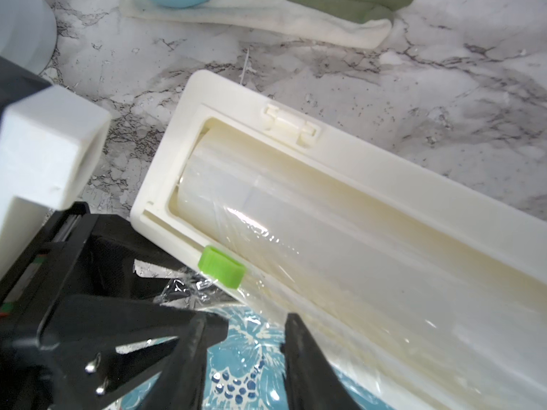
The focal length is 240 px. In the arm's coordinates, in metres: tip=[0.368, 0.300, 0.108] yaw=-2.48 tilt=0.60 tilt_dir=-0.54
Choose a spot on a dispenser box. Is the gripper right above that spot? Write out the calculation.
Dispenser box: pixel (359, 154)
Spot straight below the gripper: (269, 273)
Gap right in the picture ~ 0.050 m
Gap up in the picture ~ 0.068 m
Picture right, in the arm's axes = (cos(yaw), sin(yaw)) = (cos(-2.48), sin(-2.48)) = (-0.789, -0.614)
Picture up, in the arm's axes = (-sin(yaw), cos(yaw)) = (0.614, -0.789)
Move = gap right * picture right + gap up * picture up = 0.050 * (-0.789, -0.614) + 0.068 * (0.614, -0.789) = (0.002, -0.084) m
New position = tip + move = (0.368, 0.300) + (0.002, -0.084) = (0.370, 0.216) m
Length of the move = sqrt(0.002**2 + (-0.084)**2) = 0.084 m
Lined up (within 0.02 m)? 0.084 >= 0.02, so no
